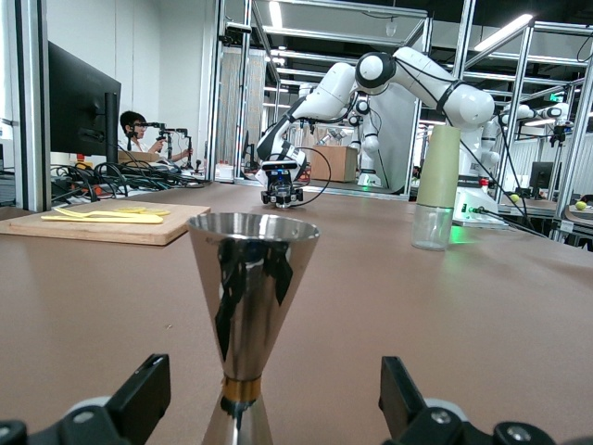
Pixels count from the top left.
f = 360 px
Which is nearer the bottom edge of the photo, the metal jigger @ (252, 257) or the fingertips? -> The fingertips.
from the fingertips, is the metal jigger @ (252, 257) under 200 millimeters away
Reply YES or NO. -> YES.
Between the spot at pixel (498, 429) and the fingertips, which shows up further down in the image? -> The spot at pixel (498, 429).
